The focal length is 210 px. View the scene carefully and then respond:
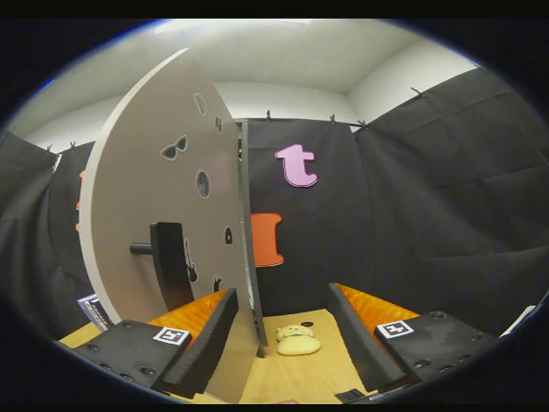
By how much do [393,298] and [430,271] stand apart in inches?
10.72

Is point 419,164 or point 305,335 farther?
point 419,164

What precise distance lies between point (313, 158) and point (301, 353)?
1027mm

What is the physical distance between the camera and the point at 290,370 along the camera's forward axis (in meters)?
0.435

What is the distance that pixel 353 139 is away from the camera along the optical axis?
1.147 m

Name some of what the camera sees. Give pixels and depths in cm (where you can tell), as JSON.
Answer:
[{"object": "white cabinet door", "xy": [147, 193]}, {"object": "wooden table", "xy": [305, 376]}, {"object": "small printed card", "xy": [92, 310]}, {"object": "small yellow plush toy", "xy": [296, 339], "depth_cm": 57.2}, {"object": "black handle", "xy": [167, 263]}]

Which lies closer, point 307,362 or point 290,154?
point 307,362

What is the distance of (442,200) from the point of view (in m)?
0.700

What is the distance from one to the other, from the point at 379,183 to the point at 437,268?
0.605 metres

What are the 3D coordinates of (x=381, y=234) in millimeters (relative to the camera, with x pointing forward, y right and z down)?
(1001, 581, 166)

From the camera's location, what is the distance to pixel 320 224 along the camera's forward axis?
0.997 meters

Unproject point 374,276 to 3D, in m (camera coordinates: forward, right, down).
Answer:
(0.987, 0.556, 0.443)

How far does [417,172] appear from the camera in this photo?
83.7 centimetres

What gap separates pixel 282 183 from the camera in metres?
1.013

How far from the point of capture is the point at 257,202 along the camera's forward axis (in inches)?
38.43

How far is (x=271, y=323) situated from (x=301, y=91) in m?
2.636

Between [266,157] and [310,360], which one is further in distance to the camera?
[266,157]

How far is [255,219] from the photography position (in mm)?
953
